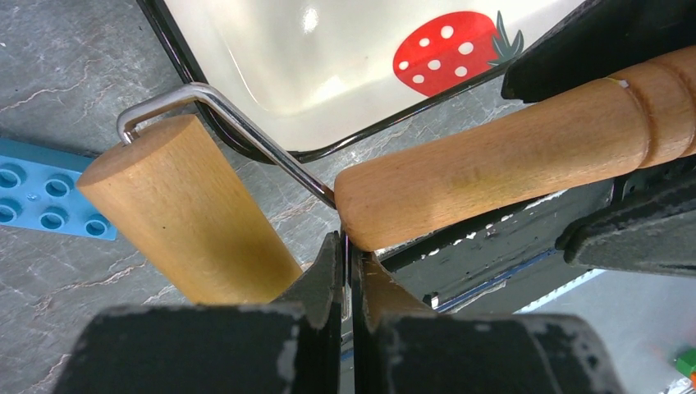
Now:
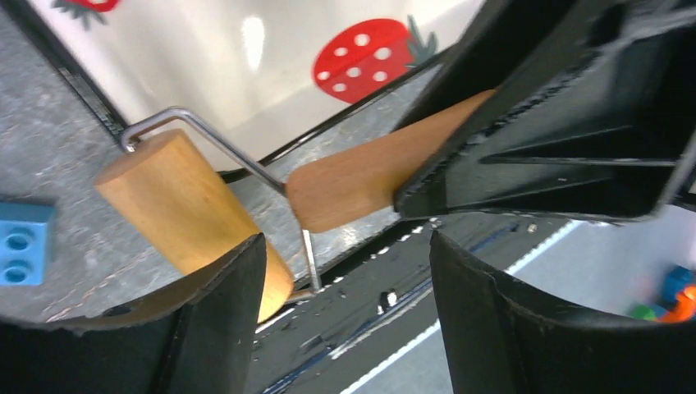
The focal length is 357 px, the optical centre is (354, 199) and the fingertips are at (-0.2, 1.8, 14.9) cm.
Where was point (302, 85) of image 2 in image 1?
[380, 73]
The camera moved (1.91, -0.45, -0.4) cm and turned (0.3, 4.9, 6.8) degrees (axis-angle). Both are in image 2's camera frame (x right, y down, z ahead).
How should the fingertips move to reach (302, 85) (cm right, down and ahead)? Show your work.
Same point in image 1: (380, 73)
Lens distortion: small
Without the rotation = (380, 73) rotated by (-0.3, -4.9, -6.8) degrees = (335, 75)
Disparity in x = 335 − 302 = 33 px
Pixels from centre = 335 − 354 = -19 px
Depth = (focal length × move right − pixels from centre × move ahead) / disparity = (357 × 1.91 − (-19) × (-0.4)) / 33 = (681.87 − 7.6) / 33 = 674.27 / 33 = 20.4 cm
Right of the camera = (x − centre x) × depth / focal length = (302 − 354) × 20.4 / 357 = -3.0 cm
Down from the camera = (y − centre y) × depth / focal length = (85 − 199) × 20.4 / 357 = -6.5 cm
Offset = (right, down, depth) − fingertips = (-3.0, -6.5, 20.4) − (-0.2, 1.8, 14.9) = (-2.8, -8.3, 5.5) cm
Between the fingers? no
